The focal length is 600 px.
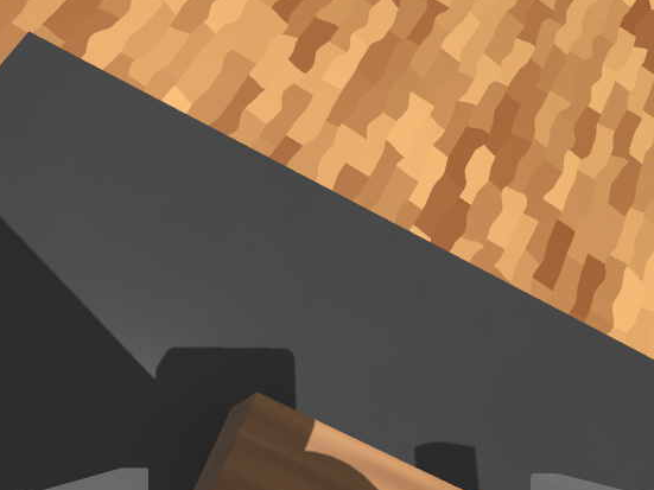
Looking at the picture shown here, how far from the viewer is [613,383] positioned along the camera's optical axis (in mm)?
264

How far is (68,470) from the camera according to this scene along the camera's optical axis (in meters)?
0.194

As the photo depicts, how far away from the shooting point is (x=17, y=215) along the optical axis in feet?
0.711

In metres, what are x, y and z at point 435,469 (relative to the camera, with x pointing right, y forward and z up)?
(0.041, 0.229, -0.086)

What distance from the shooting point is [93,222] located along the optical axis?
8.81 inches

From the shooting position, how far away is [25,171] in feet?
0.731

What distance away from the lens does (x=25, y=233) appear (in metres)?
0.215

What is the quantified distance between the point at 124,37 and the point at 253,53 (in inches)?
2.23

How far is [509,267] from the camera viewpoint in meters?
0.272

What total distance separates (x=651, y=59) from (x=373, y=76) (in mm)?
172

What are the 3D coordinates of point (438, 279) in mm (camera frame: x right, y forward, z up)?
(48, 257, -15)

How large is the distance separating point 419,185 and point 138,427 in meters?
0.156

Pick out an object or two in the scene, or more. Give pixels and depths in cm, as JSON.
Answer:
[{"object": "block", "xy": [315, 483], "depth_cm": 16.2}]

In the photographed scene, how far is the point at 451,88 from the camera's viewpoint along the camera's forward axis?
0.298 metres
